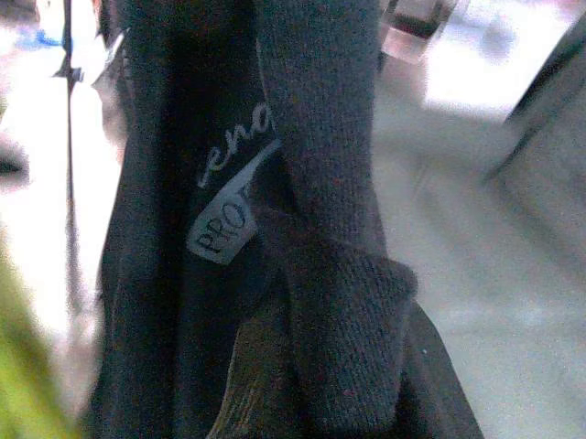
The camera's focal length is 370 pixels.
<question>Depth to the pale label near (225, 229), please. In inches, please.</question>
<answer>Roughly 4.4 in.</answer>
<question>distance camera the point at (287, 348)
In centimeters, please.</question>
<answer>6.0 cm, roughly.</answer>
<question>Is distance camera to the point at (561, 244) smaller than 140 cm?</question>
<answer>Yep.</answer>
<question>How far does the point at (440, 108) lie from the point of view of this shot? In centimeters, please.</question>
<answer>I'd say 92.9 cm.</answer>
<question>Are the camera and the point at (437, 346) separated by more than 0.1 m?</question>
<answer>Nope.</answer>
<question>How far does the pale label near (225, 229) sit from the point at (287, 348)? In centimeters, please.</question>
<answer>~5.8 cm</answer>
